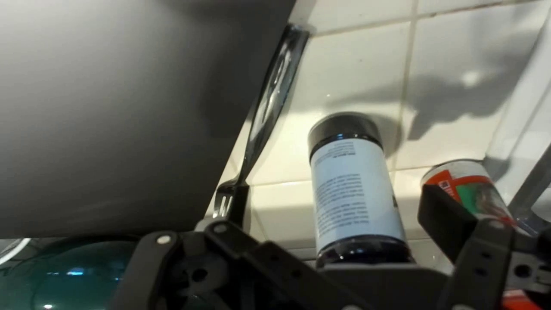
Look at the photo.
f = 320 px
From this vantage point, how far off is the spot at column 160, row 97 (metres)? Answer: About 0.146 m.
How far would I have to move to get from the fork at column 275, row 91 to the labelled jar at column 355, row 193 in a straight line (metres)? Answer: About 0.068 m.
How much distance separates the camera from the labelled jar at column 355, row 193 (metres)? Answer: About 0.158 m.
